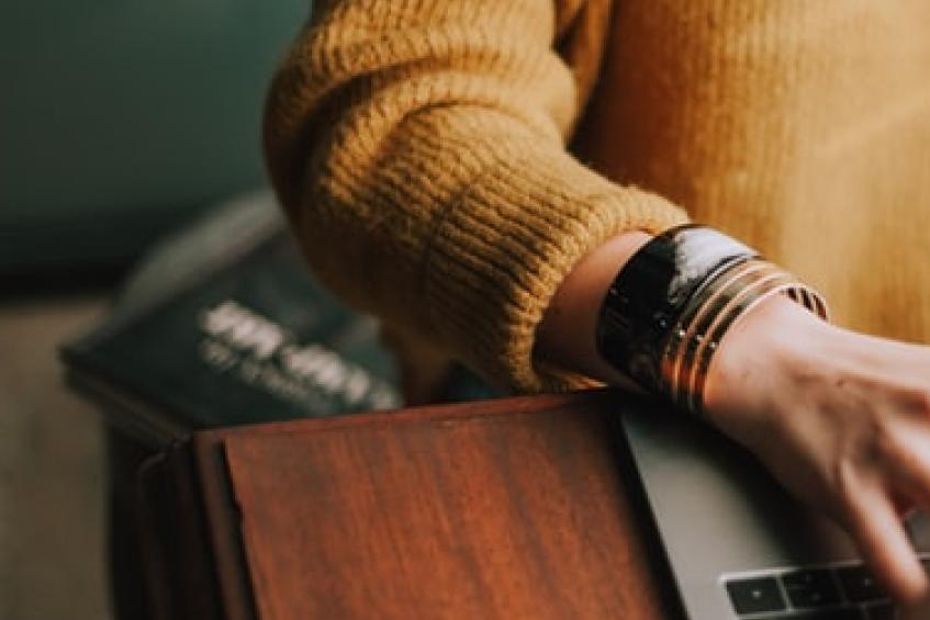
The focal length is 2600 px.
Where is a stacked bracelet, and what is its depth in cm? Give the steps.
Pixel: (685, 308)
Endpoints: (608, 361), (761, 258)
Size in pixels = sqrt((761 - 608)**2 + (361 - 258)**2) = 184 px
Physical size ~ 6.3 cm
Depth = focal length * physical size / size in pixels = 2600 * 6.3 / 184 = 89.0 cm
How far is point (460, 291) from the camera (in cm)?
92.4
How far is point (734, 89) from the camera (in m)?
1.067
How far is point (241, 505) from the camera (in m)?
0.819
